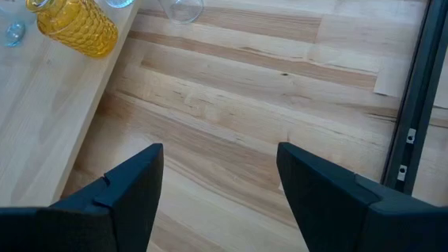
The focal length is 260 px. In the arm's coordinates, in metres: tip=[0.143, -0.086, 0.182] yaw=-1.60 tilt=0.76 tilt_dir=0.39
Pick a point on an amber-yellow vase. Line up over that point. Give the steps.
Amber-yellow vase: pixel (74, 22)
Spot straight below the gripper: (273, 178)
Gap right in the picture ≈ -0.196 m
Gap up in the picture ≈ 0.171 m
Picture right, in the arm's axes = (cos(yaw), sin(yaw)) = (cos(-1.60), sin(-1.60)) = (-0.029, -1.000)
Picture up, in the arm's axes = (-sin(yaw), cos(yaw)) = (1.000, -0.029)
Move = gap right · picture right + gap up · picture up = -0.196 · (-0.029, -1.000) + 0.171 · (1.000, -0.029) = (0.177, 0.191) m
Goal = tip + move = (0.143, -0.086) + (0.177, 0.191) = (0.320, 0.105) m
Length of the move = √(0.177² + 0.191²) = 0.260 m
Lined up before the move (within 0.02 m)? 0.260 ≥ 0.02, so no
